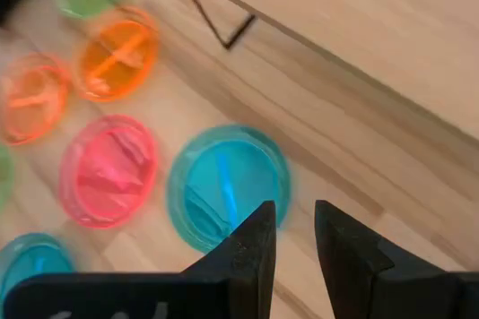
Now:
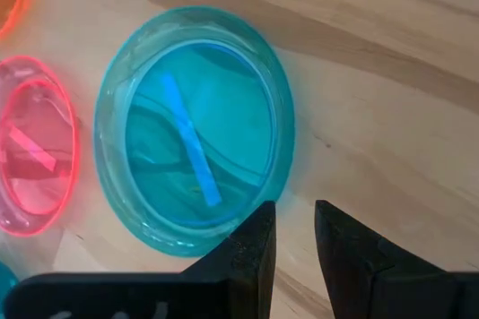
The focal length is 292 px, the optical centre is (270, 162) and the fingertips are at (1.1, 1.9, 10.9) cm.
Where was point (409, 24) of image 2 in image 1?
[345, 163]
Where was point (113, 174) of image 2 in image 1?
[176, 205]
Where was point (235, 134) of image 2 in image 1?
[255, 196]
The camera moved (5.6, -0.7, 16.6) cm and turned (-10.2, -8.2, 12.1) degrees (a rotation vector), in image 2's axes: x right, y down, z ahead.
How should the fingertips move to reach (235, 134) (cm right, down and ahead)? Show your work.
Same point in image 1: (255, 196)
Lens distortion: small
With the camera's turn undone = (255, 196) rotated by (10.2, 8.2, -12.1) degrees = (299, 142)
Parallax in x = 299 - 235 = 64 px
Pixels from centre = 299 - 270 = 29 px
Depth = (focal length × move right - pixels from centre × move ahead) / parallax = (292 × 5.6 - 29 × 16.6) / 64 = (1635.2 - 481.4) / 64 = 1153.8 / 64 = 18.0 cm
Right of the camera = (x - centre x) × depth / focal length = (235 - 270) × 18.0 / 292 = -2.2 cm
Down from the camera = (y - centre y) × depth / focal length = (134 - 162) × 18.0 / 292 = -1.7 cm
From the fingertips = (right, down, depth) - fingertips = (-2.2, -1.7, 18.0) - (1.1, 1.9, 10.9) = (-3.3, -3.6, 7.1) cm
Is that point where the fingertips would close? no
